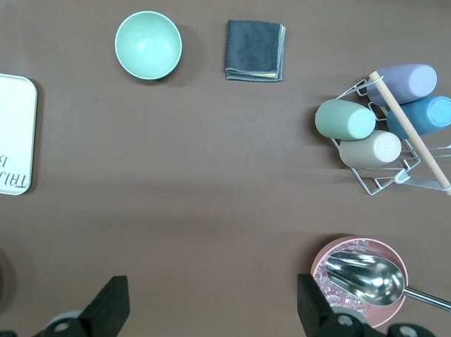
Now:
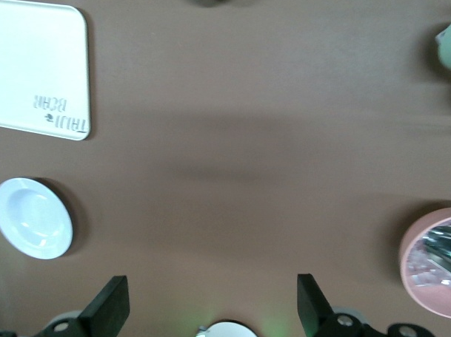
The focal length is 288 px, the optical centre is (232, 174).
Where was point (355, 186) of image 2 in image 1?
[272, 226]
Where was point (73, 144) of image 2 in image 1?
[10, 199]
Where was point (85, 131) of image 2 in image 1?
[24, 186]
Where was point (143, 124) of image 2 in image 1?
[85, 179]
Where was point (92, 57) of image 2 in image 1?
[39, 119]
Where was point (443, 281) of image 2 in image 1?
[345, 301]
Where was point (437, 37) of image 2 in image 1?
[315, 114]
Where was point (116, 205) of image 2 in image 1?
[51, 258]
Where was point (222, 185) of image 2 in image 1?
[159, 232]
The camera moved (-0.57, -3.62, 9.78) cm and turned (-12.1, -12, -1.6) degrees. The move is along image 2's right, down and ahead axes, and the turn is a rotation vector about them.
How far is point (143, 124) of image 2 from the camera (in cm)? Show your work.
In image 1: (85, 179)
Lens distortion: small
Without the rotation = (85, 179) rotated by (12.1, 12, 1.6) degrees = (153, 116)
Disparity in x = 153 - 143 = 10 px
Pixels from centre = 153 - 232 = -79 px
Depth = (focal length * move right - pixels from centre * move ahead) / disparity = (288 * (-0.57) - (-79) * 9.78) / 10 = (-164.16 - (-772.62)) / 10 = 608.46 / 10 = 60.8 cm
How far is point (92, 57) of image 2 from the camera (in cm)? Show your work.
In image 1: (39, 119)
Lens distortion: small
Without the rotation = (39, 119) rotated by (12.1, 12, 1.6) degrees = (110, 58)
Disparity in x = 110 - 92 = 18 px
Pixels from centre = 110 - 232 = -122 px
Depth = (focal length * move right - pixels from centre * move ahead) / disparity = (288 * (-0.57) - (-122) * 9.78) / 18 = (-164.16 - (-1193.16)) / 18 = 1029 / 18 = 57.2 cm
